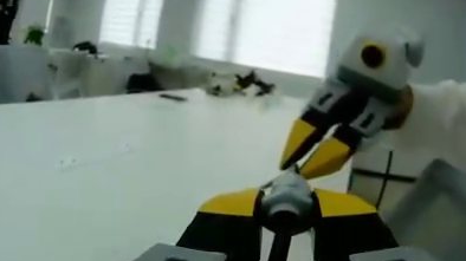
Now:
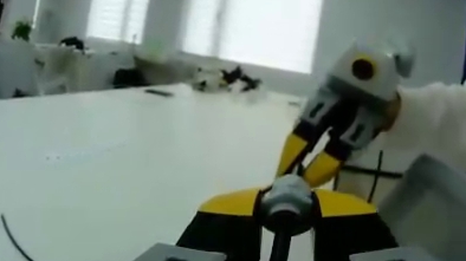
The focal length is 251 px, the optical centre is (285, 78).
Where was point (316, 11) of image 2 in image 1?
[329, 15]
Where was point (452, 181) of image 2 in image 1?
[463, 185]
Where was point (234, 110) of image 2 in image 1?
[248, 114]
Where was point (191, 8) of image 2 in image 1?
[204, 13]
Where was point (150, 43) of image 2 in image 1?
[164, 48]
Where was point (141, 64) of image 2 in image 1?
[155, 69]
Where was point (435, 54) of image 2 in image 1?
[449, 57]
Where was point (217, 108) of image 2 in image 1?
[230, 112]
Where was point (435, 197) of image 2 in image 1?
[447, 202]
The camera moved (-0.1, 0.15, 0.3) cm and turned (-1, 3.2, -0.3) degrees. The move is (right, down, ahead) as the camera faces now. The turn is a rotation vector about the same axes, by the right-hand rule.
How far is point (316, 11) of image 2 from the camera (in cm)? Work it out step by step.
In image 1: (329, 15)
Lens distortion: small
Without the rotation = (329, 15) rotated by (1, -3.2, 0.3) degrees = (315, 11)
Parallax in x = 315 − 316 = -1 px, too small to triangulate
Depth by eye ≈ 238.9 cm
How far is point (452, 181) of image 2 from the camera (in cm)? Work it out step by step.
In image 1: (463, 185)
Lens distortion: too large to triangulate
Depth by eye ≈ 21.1 cm
